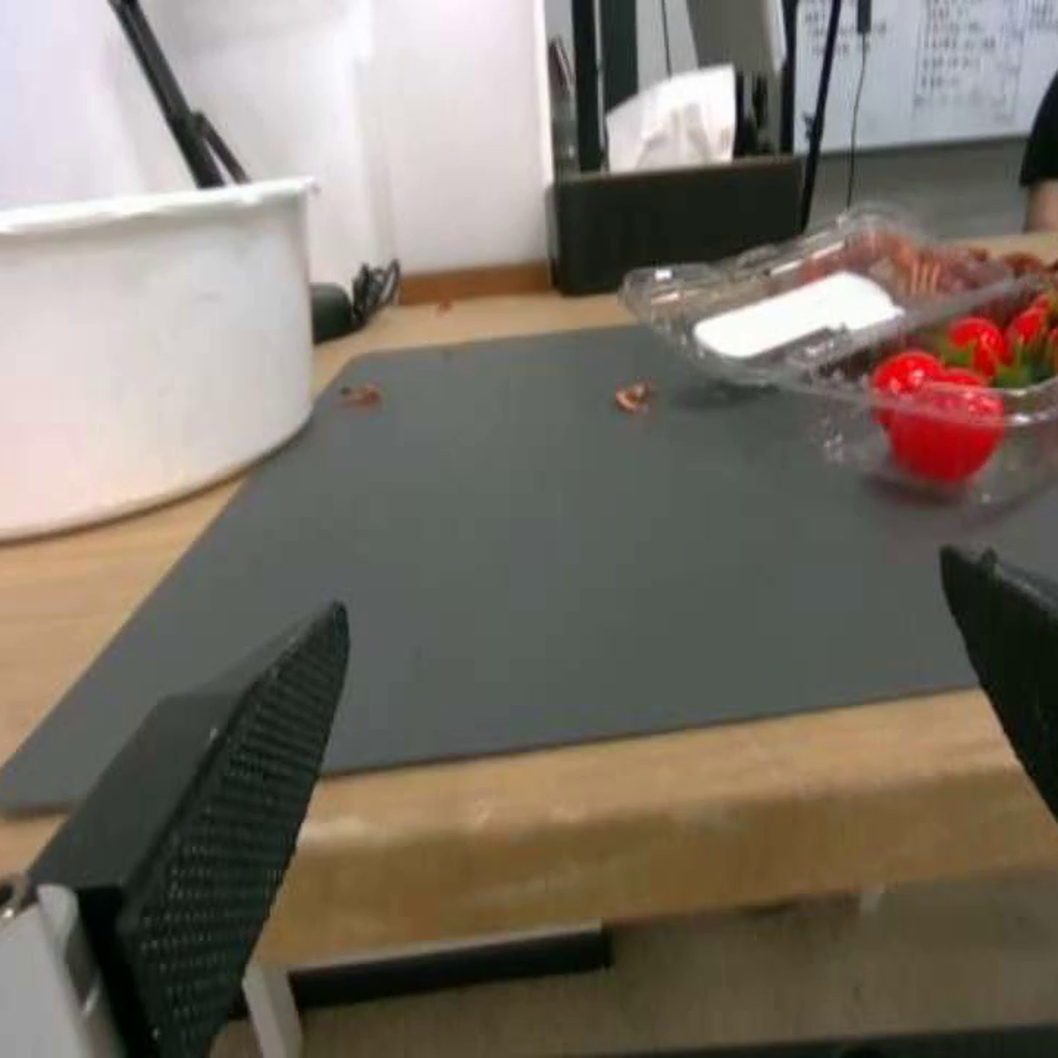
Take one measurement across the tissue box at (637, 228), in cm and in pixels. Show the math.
Physical size ≈ 23.3 cm
Edge pixels: (548, 237), (798, 213)
Size in the image = √((798 - 548)² + (237 - 213)²) = 251 px
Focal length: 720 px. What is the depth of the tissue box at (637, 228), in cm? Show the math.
Distance from the camera = focal length · physical size / size in the image = 720 · 23.3 / 251 = 66.8 cm
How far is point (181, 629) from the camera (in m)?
0.222
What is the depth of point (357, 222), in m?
0.743
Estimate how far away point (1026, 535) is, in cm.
21.9
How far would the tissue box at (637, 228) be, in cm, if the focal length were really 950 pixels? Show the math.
Distance from the camera = focal length · physical size / size in the image = 950 · 23.3 / 251 = 88.2 cm
